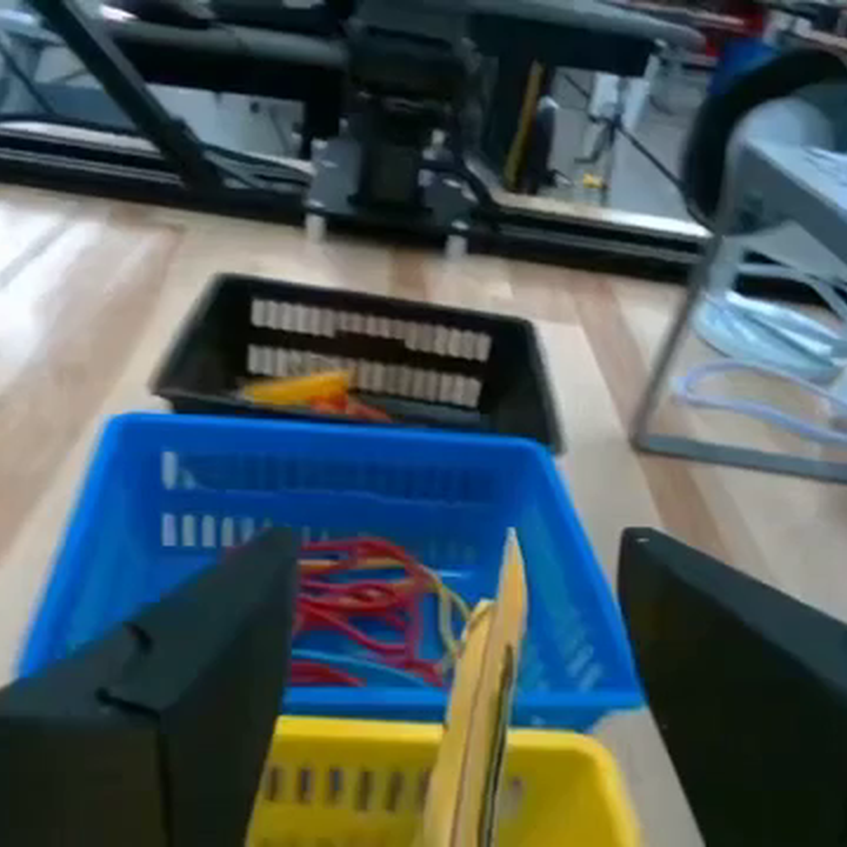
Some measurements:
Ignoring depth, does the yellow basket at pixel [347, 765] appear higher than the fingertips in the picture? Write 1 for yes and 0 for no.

0

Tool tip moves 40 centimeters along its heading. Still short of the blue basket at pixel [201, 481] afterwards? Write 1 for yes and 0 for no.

0

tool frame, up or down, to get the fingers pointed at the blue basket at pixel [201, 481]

down

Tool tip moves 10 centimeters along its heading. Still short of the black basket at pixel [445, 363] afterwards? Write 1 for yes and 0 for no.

1

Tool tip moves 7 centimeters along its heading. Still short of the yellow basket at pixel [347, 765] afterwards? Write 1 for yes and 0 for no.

0

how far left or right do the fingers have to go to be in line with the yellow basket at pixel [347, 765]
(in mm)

left 19

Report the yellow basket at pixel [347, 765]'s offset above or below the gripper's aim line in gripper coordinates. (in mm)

down 74

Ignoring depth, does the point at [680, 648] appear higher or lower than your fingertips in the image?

lower

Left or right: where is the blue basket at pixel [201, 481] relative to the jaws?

left

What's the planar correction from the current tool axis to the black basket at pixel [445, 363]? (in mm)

right 18, down 49

